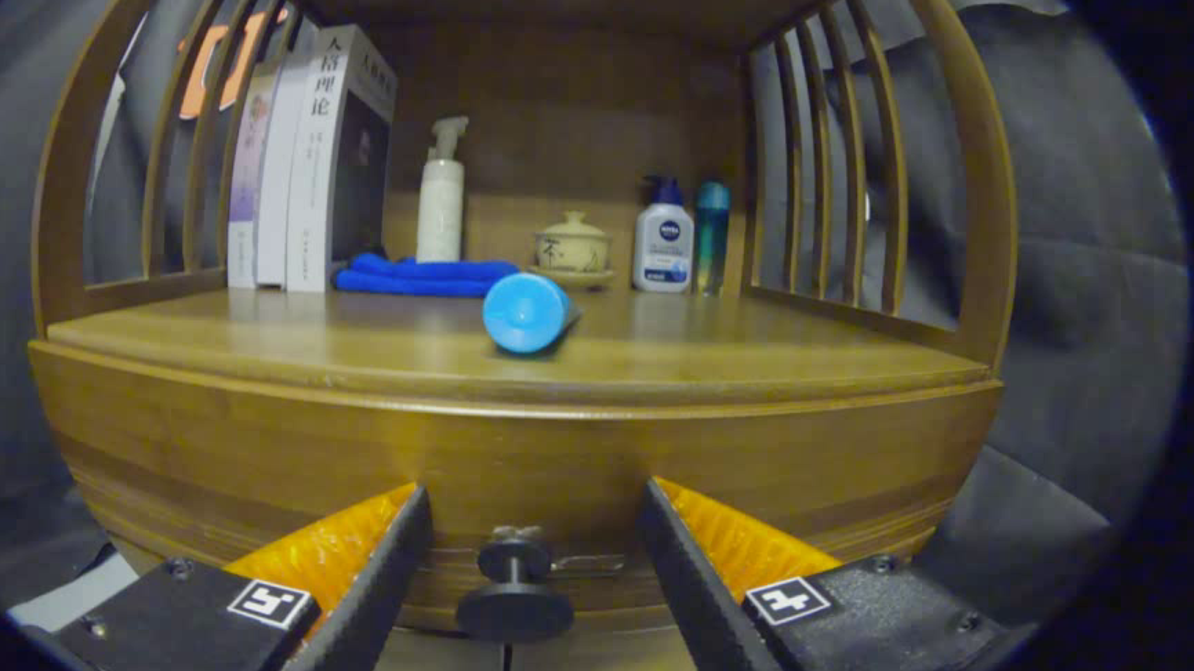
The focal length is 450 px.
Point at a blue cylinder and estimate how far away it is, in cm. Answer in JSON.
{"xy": [526, 312], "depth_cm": 16.5}
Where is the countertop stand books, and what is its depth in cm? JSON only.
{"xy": [318, 171], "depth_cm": 30.1}
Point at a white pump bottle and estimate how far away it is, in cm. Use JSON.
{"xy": [441, 192], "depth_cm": 41.7}
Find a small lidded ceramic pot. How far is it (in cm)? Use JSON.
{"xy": [573, 246], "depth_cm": 40.3}
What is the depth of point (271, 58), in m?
0.293
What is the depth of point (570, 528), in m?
0.141
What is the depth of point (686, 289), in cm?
48.3
